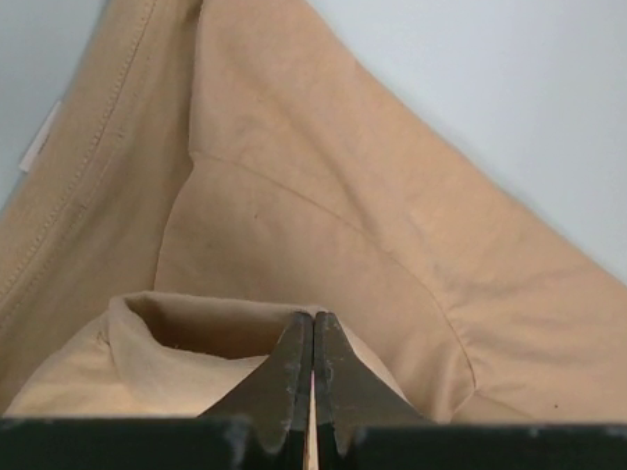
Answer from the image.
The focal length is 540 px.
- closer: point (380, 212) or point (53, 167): Point (53, 167).
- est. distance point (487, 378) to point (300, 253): 0.152 m.
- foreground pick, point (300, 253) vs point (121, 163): Point (121, 163).
